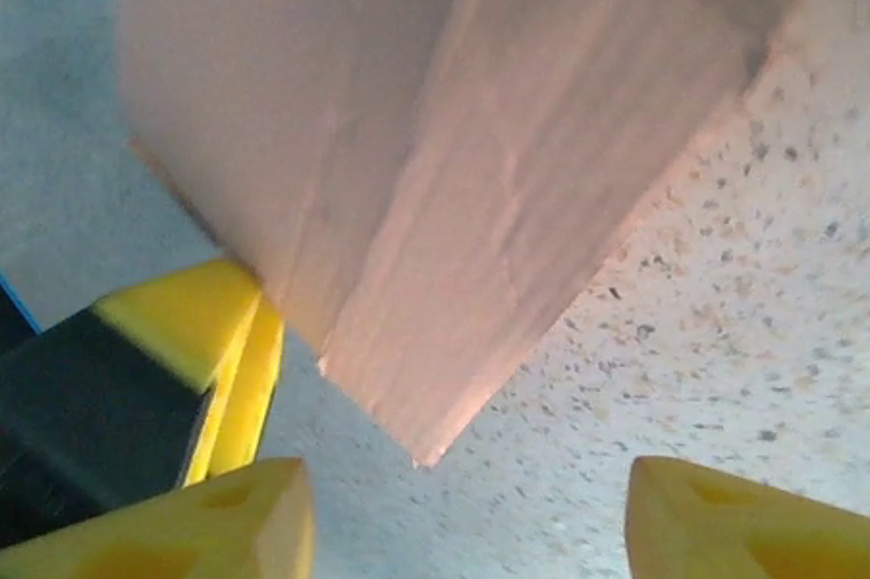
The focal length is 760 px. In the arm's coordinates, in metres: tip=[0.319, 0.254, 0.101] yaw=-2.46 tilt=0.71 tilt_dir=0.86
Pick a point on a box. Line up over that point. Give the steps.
Box: at (398, 170)
Where the gripper would land: (756, 199)
Error right in the image ≈ -0.056 m
Error up in the image ≈ 0.007 m
Image right, in the arm's axes = (cos(yaw), sin(yaw)) = (cos(-2.46), sin(-2.46)) = (-0.777, -0.630)
Image up, in the arm's axes = (-sin(yaw), cos(yaw)) = (0.630, -0.777)
Move = error right × image right + error up × image up = -0.056 × (-0.777, -0.630) + 0.007 × (0.630, -0.777) = (0.048, 0.030) m
Goal = tip + move = (0.319, 0.254) + (0.048, 0.030) = (0.367, 0.284) m
Length of the move = √(0.048² + 0.030²) = 0.057 m
Lined up before moving (within 0.02 m)? 0.057 ≥ 0.02, so no
